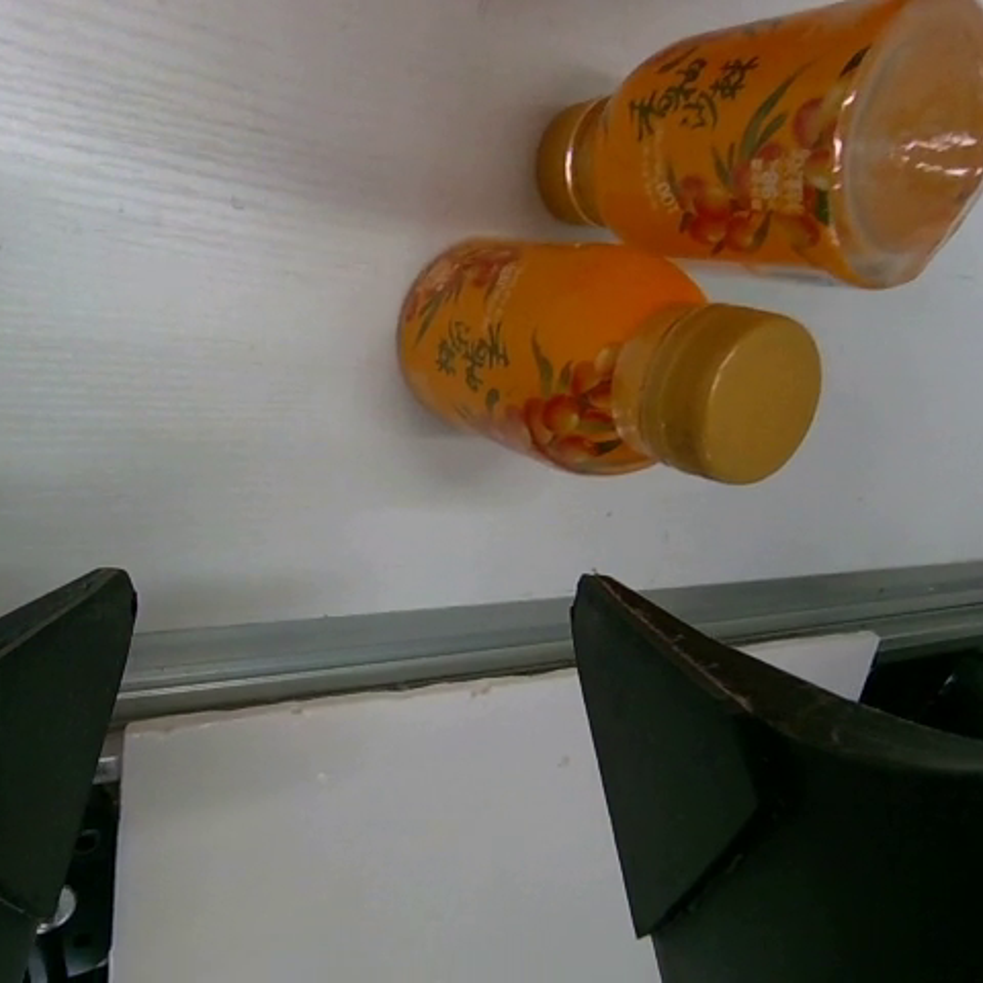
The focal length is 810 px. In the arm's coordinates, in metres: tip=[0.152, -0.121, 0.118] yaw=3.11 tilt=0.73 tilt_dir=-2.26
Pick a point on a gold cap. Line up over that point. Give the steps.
Gold cap: at (732, 396)
Going straight down, the gripper lands at: (188, 450)
Error right in the picture ≈ 0.088 m
Error up in the picture ≈ 0.029 m
Picture right, in the arm's axes = (cos(yaw), sin(yaw)) = (cos(3.11), sin(3.11)) = (-1.000, 0.032)
Picture up, in the arm's axes = (-sin(yaw), cos(yaw)) = (-0.032, -1.000)
Move = error right · picture right + error up · picture up = 0.088 · (-1.000, 0.032) + 0.029 · (-0.032, -1.000) = (-0.089, -0.026) m
New position = tip + move = (0.152, -0.121) + (-0.089, -0.026) = (0.063, -0.147) m
Length of the move = √((-0.089)² + (-0.026)²) = 0.093 m
Lined up already (within 0.02 m)? 0.093 ≥ 0.02, so no
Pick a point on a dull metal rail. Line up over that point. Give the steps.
Dull metal rail: at (455, 642)
Going straight down, the gripper lands at: (188, 450)
Error right in the picture ≈ 0.099 m
Error up in the picture ≈ -0.091 m
Picture right, in the arm's axes = (cos(yaw), sin(yaw)) = (cos(3.11), sin(3.11)) = (-1.000, 0.032)
Picture up, in the arm's axes = (-sin(yaw), cos(yaw)) = (-0.032, -1.000)
Move = error right · picture right + error up · picture up = 0.099 · (-1.000, 0.032) + (-0.091) · (-0.032, -1.000) = (-0.096, 0.094) m
New position = tip + move = (0.152, -0.121) + (-0.096, 0.094) = (0.056, -0.027) m
Length of the move = √((-0.096)² + 0.094²) = 0.134 m
Lined up already (within 0.02 m)? 0.134 ≥ 0.02, so no
